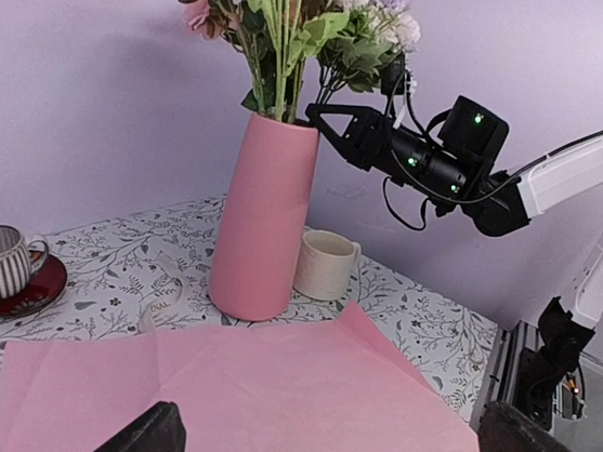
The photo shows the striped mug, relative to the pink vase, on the left.
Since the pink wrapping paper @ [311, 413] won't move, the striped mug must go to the right in the image to meet it.
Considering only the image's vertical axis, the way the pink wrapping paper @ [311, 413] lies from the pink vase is down.
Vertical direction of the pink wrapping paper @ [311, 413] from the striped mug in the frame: down
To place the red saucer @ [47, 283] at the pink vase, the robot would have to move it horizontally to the right in the image.
